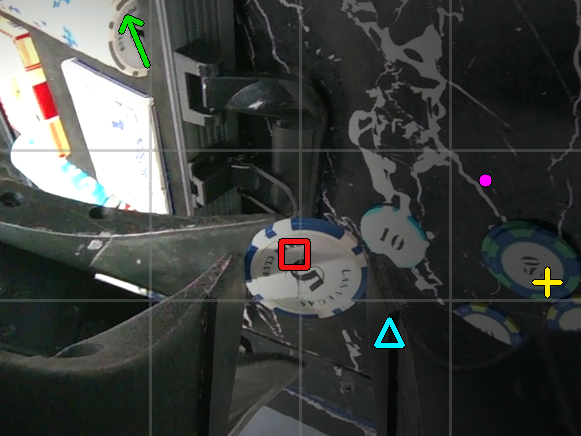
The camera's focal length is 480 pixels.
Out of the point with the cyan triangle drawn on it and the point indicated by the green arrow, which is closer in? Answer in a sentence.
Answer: Looking at the point with the cyan triangle drawn on it and the point indicated by the green arrow, the camera sits closer to the point with the cyan triangle drawn on it.
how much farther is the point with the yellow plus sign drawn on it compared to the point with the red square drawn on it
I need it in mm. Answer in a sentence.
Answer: From the viewpoint, the point with the yellow plus sign drawn on it is farther than the point with the red square drawn on it by approximately 56 mm.
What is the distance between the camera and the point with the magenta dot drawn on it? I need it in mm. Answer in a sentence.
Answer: The camera depth at the point with the magenta dot drawn on it is 206 mm.
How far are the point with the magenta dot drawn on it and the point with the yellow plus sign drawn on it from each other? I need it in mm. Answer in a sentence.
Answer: The vector from the point with the magenta dot drawn on it to the point with the yellow plus sign drawn on it has a length of 54 mm.
